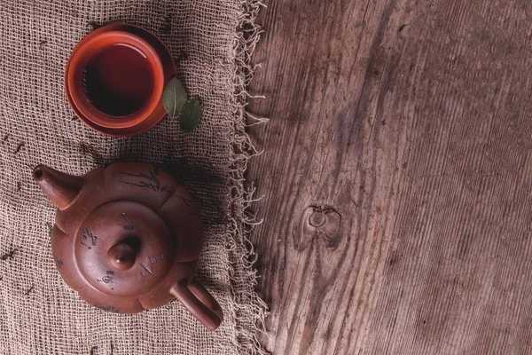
Q1. Which is the far one, the teapot lid or the surface at (242, 11)?
A1. Comparing the teapot lid with the surface at (242, 11), the object at greater depth is the surface at (242, 11).

Q2. Length of the straight line joining the teapot handle @ (199, 303) and the brown ceramic cup @ (92, 51)?
A2. A string stretched from the teapot handle @ (199, 303) to the brown ceramic cup @ (92, 51) would measure 19.0 cm.

Q3. Between the teapot lid @ (123, 248) and the surface at (242, 11), what's the distance?
A3. The Euclidean distance from the teapot lid @ (123, 248) to the surface at (242, 11) measures 20.4 cm.

Q4. How far does the camera sit from the dark tea in cup @ (119, 80)?
A4. From the viewpoint of this photo, the dark tea in cup @ (119, 80) is 53.3 cm away.

Q5. Which is nearer in depth, the surface at (383, 135) or the clay teapot?
A5. Comparing the surface at (383, 135) with the clay teapot, the nearer to the camera is the clay teapot.

Q6. the depth at the brown ceramic cup @ (92, 51)?
A6. The depth of the brown ceramic cup @ (92, 51) is 52.5 cm.

